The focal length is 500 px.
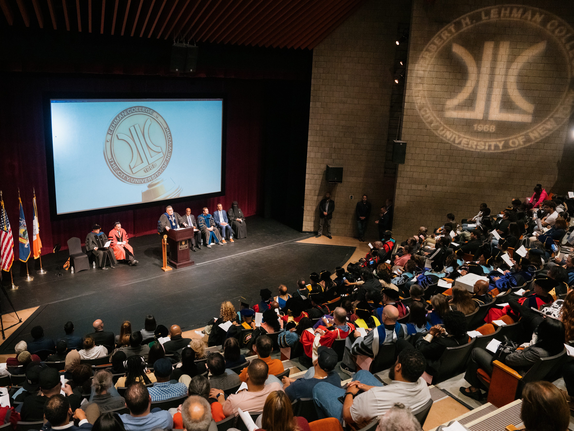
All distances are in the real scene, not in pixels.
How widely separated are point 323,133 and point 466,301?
27.0 ft

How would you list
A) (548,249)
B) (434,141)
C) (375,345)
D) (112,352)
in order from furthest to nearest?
(434,141) → (548,249) → (112,352) → (375,345)

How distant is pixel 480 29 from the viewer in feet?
36.0

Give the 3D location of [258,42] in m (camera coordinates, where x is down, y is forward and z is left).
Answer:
(-3.80, 10.91, 0.63)

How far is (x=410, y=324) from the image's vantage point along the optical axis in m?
4.85

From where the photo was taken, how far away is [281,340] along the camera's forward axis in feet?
17.9

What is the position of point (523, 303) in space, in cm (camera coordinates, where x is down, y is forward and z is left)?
(87, 493, -236)

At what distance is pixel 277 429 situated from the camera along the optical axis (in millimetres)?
2832

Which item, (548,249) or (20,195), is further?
(20,195)

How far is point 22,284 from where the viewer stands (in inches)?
363

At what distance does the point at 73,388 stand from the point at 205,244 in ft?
24.6

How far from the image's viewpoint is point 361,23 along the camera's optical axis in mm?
11943

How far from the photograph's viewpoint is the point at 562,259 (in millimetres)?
6634

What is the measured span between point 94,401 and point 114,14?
6.37m

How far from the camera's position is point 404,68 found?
39.7ft

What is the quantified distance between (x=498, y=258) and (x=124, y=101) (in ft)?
26.8

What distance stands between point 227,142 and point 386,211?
4.59 metres

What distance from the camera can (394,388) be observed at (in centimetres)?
309

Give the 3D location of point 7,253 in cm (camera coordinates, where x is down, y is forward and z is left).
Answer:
(63, 835, 468)

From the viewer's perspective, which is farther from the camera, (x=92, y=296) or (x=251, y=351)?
(x=92, y=296)

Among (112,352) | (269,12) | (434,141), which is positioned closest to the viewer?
(112,352)

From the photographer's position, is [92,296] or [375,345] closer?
[375,345]

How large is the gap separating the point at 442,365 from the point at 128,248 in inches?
309
